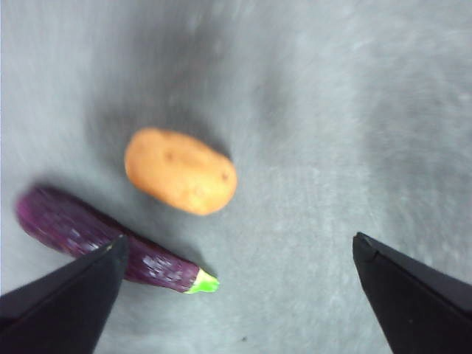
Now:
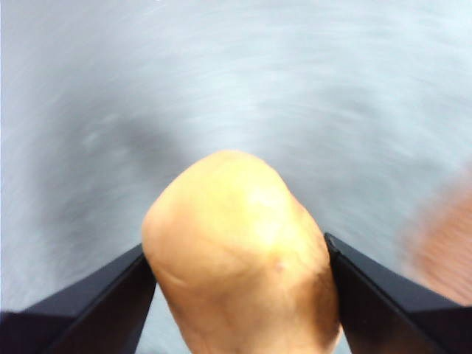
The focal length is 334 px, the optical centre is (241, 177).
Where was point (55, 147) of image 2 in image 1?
[162, 17]
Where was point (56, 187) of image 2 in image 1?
[151, 57]
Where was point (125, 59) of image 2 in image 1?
out of view
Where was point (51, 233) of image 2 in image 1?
[135, 99]
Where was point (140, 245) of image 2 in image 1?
on the gripper
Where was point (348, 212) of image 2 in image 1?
[420, 194]
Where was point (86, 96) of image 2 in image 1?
out of view
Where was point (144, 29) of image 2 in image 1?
out of view
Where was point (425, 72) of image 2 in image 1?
out of view
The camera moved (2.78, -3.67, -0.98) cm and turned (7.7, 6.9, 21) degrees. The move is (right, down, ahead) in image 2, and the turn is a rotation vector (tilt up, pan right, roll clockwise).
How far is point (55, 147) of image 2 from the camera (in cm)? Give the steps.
Same point in image 1: (162, 17)
Lens distortion: small
Corrected for the turn = (162, 17) rotated by (-7.7, -6.9, -21) degrees = (79, 108)
Disparity in y = 108 - 147 = -39 px
Pixels from centre = 108 - 177 = -69 px
Depth = (focal length × move down - pixels from centre × move ahead) / disparity = (334 × (-3.67) - (-69) × (-0.98)) / (-39) = (-1225.78 - 67.62) / (-39) = -1293.4 / (-39) = 33.2 cm
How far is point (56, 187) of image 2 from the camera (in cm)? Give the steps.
Same point in image 1: (151, 57)
Lens distortion: small
Corrected for the turn = (151, 57) rotated by (-7.7, -6.9, -21) degrees = (80, 148)
Disparity in y = 148 - 187 = -39 px
Pixels from centre = 148 - 177 = -29 px
Depth = (focal length × move down - pixels from centre × move ahead) / disparity = (334 × (-3.67) - (-29) × (-0.98)) / (-39) = (-1225.78 - 28.42) / (-39) = -1254.2 / (-39) = 32.2 cm
